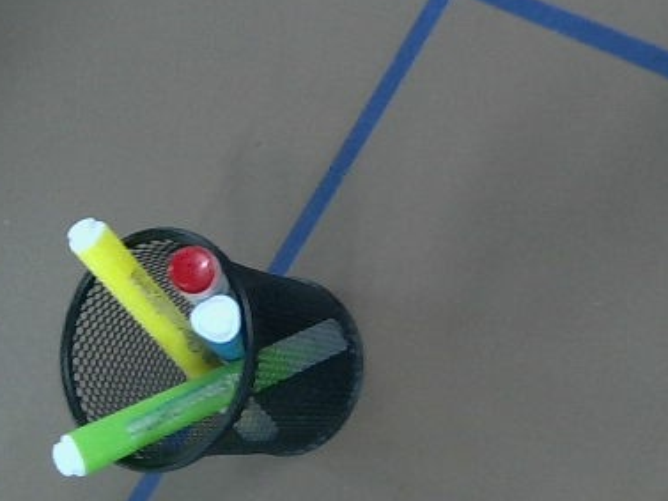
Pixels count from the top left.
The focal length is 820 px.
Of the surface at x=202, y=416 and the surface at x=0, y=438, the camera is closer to the surface at x=202, y=416.
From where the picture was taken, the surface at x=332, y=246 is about 38.5 cm away.
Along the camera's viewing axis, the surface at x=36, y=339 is 46.3 cm out.
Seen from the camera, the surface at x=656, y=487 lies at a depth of 30.3 cm.
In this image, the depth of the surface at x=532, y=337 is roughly 33.4 cm.
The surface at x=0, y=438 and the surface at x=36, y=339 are 6.1 cm apart.
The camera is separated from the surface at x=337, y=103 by 39.9 cm.
